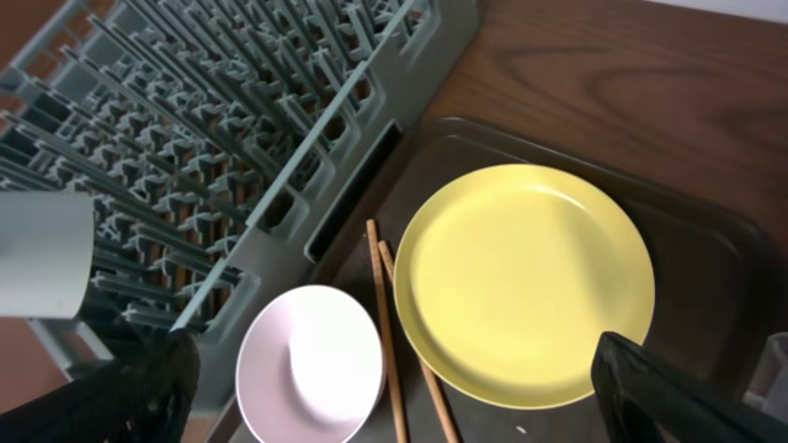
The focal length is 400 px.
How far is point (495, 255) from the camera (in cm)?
32.7
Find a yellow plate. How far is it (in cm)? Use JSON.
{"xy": [523, 276], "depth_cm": 31.4}
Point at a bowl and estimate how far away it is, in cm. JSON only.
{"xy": [310, 373], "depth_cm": 33.6}
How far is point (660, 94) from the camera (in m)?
0.341
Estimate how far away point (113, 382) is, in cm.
6.9
